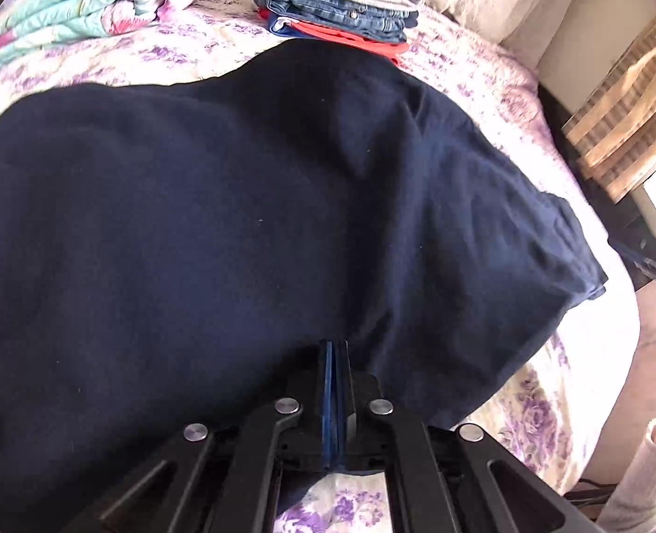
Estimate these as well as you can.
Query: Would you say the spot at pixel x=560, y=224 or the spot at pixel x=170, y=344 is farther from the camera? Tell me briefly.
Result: the spot at pixel x=560, y=224
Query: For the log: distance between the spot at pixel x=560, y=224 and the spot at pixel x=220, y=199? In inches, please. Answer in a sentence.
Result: It's about 15.3 inches.
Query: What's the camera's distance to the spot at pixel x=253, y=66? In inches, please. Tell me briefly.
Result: 5.8 inches.
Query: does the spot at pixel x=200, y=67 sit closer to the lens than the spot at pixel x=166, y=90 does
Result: no
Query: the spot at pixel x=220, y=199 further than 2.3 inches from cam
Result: yes
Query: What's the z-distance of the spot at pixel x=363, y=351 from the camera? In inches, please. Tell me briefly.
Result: 4.6 inches or so.
